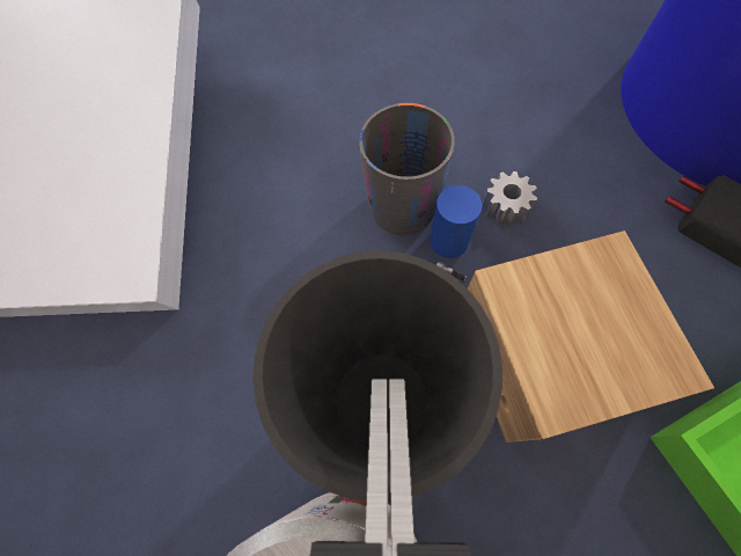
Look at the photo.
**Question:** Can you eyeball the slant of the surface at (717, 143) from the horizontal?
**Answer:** 89°

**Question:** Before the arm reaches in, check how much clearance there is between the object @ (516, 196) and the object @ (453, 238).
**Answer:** 1.8 centimeters

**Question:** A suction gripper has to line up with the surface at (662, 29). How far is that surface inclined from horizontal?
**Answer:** 89°

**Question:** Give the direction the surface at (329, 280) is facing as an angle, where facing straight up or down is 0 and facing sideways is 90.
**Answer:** 84°

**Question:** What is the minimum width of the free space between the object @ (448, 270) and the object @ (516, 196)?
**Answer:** 4.3 centimeters

